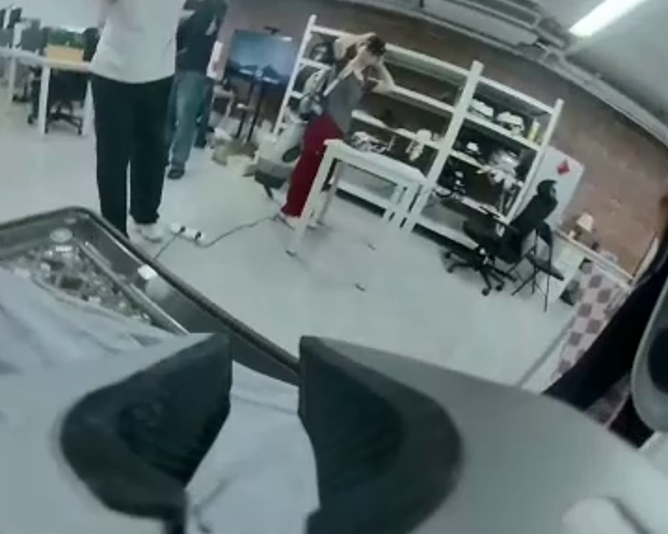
Question: What's the straight distance from the point at (190, 160) over to the point at (391, 36)? (in metres) Answer in a sentence.
Answer: The real-world distance between the point at (190, 160) and the point at (391, 36) is approximately 3.16 m.

Question: What's the straight distance from the point at (28, 166) over to the point at (495, 276)? (in metres) Answer in a sentence.
Answer: The real-world distance between the point at (28, 166) and the point at (495, 276) is approximately 4.45 m.

Question: What's the straight distance from the point at (272, 183) over to the point at (51, 293)? (in metres) Answer in a sentence.
Answer: The real-world distance between the point at (272, 183) and the point at (51, 293) is approximately 2.82 m.

Question: The point at (376, 276) vs the point at (190, 160): is the first one farther from the camera? (yes/no)
Answer: no

Question: Could you check if the point at (495, 276) is closer to the camera than 6 m? (yes/no)
Answer: yes

Question: Work out whether the point at (272, 183) or the point at (51, 293) is the more distant one. Answer in a sentence.
Answer: Of the point at (272, 183) and the point at (51, 293), the one sitting further away is the point at (272, 183).

Question: Please compare the point at (391, 36) and the point at (28, 166) and say which is nearer to the camera. Answer in a sentence.
Answer: Of the two, the point at (391, 36) and the point at (28, 166), the one nearest the camera is the point at (28, 166).

